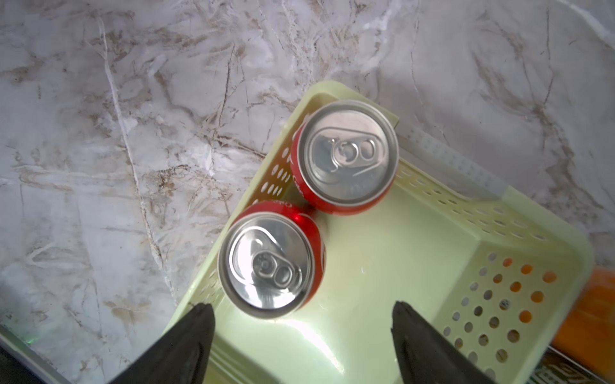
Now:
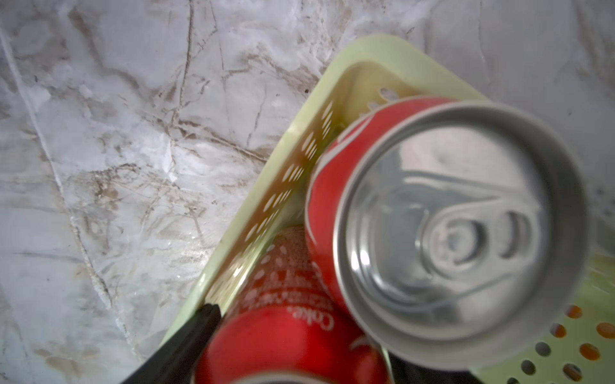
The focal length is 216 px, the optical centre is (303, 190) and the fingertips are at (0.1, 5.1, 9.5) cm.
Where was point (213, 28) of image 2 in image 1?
[242, 78]
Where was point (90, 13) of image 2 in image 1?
[167, 73]
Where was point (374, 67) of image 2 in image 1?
[327, 95]
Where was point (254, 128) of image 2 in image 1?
[267, 139]
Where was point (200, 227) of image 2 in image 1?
[228, 207]
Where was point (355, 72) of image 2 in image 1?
[318, 98]
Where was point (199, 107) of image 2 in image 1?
[231, 126]
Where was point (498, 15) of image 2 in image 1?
[424, 63]
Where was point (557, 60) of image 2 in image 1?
[466, 89]
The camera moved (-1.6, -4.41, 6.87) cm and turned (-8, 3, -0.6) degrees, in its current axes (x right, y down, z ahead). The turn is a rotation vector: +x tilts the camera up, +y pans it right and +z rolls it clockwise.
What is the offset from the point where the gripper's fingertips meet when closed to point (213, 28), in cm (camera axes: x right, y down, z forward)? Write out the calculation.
Match in image 1: (242, 78)
Lens distortion: small
Corrected for the turn = (242, 78) rotated by (8, -3, 0.6) degrees = (225, 33)
Parallax in x = 225 - 213 = 12 px
Pixels from centre = 225 - 303 = -78 px
Depth = (focal length × move right - pixels from centre × move ahead) / parallax = (216 × (-1.6) - (-78) × 6.87) / 12 = (-345.6 - (-535.86)) / 12 = 190.26 / 12 = 15.9 cm
Right of the camera ≈ -6.6 cm
Down from the camera ≈ -11.2 cm
Offset = (right, down, depth) - fingertips = (-6.6, -11.2, 15.9) - (0.1, 5.1, 9.5) = (-6.7, -16.3, 6.4) cm
Between the fingers? no
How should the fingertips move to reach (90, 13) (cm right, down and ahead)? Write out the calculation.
Match in image 1: (167, 73)
Lens distortion: small
Corrected for the turn = (167, 73) rotated by (8, -3, 0.6) degrees = (138, 23)
Parallax in x = 138 - 90 = 48 px
Pixels from centre = 138 - 303 = -165 px
Depth = (focal length × move right - pixels from centre × move ahead) / parallax = (216 × (-1.6) - (-165) × 6.87) / 48 = (-345.6 - (-1133.55)) / 48 = 787.95 / 48 = 16.4 cm
Right of the camera ≈ -16.2 cm
Down from the camera ≈ -12.7 cm
Offset = (right, down, depth) - fingertips = (-16.2, -12.7, 16.4) - (0.1, 5.1, 9.5) = (-16.3, -17.8, 6.9) cm
Between the fingers? no
